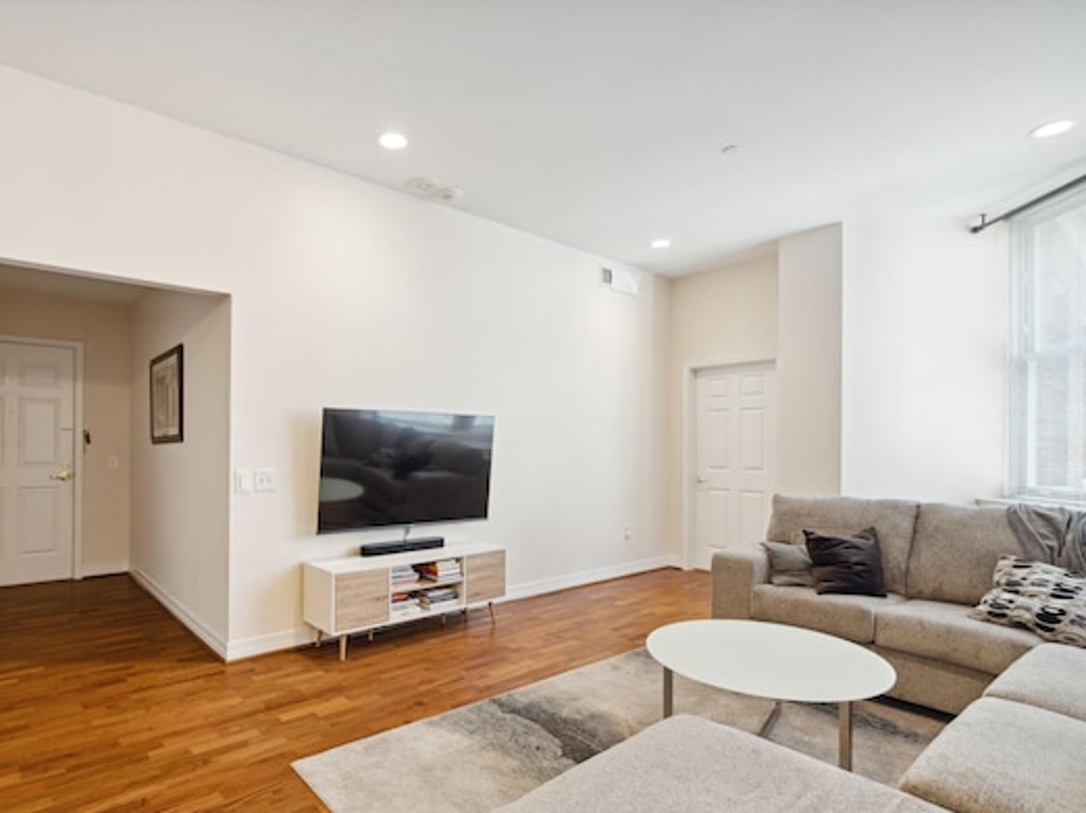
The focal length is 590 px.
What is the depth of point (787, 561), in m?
3.451
